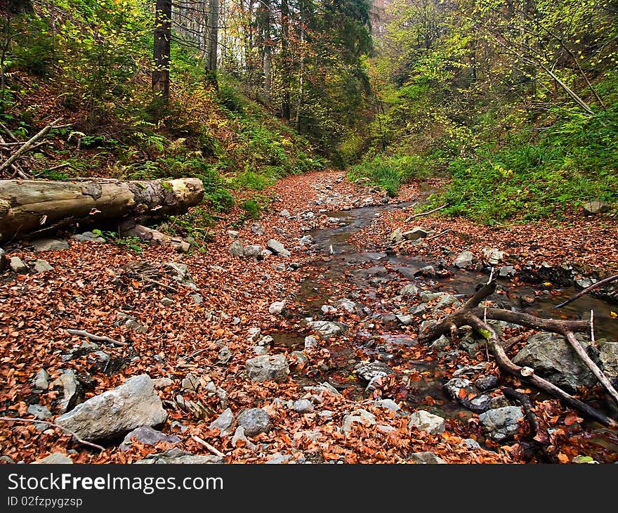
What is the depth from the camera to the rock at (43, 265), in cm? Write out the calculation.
Edge pixels: (33, 267), (52, 267)
Actual size across the line of sight ≈ 25.3 cm
Size in the image = 52 - 33 = 19 px
Focal length ≈ 330 px
Depth = focal length * actual size / size in the image = 330 * 25.3 / 19 = 439.4 cm
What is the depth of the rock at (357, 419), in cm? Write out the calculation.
Edge pixels: (341, 427), (375, 417)
Actual size across the line of sight ≈ 31.6 cm
Size in the image = sqrt((375 - 341)^2 + (427 - 417)^2) = 35 px
Depth = focal length * actual size / size in the image = 330 * 31.6 / 35 = 297.9 cm
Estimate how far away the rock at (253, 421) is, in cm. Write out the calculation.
Edge pixels: (237, 422), (270, 422)
Actual size across the line of sight ≈ 29.5 cm
Size in the image = 270 - 237 = 33 px
Depth = focal length * actual size / size in the image = 330 * 29.5 / 33 = 295.0 cm
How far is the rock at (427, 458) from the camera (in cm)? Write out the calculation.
Edge pixels: (408, 460), (444, 460)
Actual size across the line of sight ≈ 26.7 cm
Size in the image = 444 - 408 = 36 px
Depth = focal length * actual size / size in the image = 330 * 26.7 / 36 = 244.8 cm
